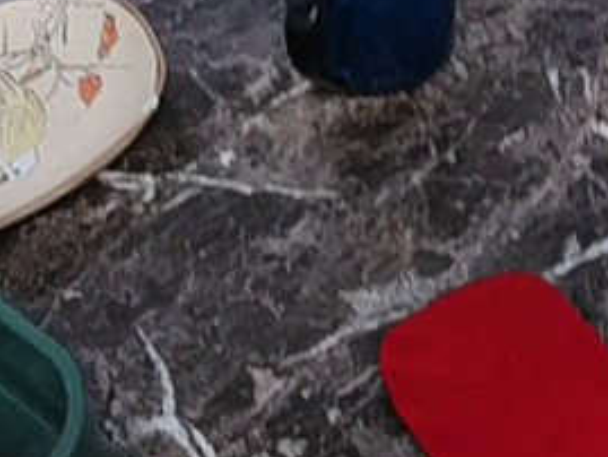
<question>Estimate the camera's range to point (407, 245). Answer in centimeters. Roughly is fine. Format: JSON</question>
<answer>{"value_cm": 33}</answer>
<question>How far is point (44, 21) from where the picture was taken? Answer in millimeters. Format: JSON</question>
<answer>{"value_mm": 456}</answer>
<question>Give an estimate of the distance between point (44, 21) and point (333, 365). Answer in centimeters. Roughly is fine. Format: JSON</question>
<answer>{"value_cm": 30}</answer>
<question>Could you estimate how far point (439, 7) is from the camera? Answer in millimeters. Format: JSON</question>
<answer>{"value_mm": 355}</answer>
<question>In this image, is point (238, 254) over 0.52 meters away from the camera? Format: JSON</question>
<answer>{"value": false}</answer>
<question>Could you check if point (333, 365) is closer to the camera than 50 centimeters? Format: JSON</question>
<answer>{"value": true}</answer>
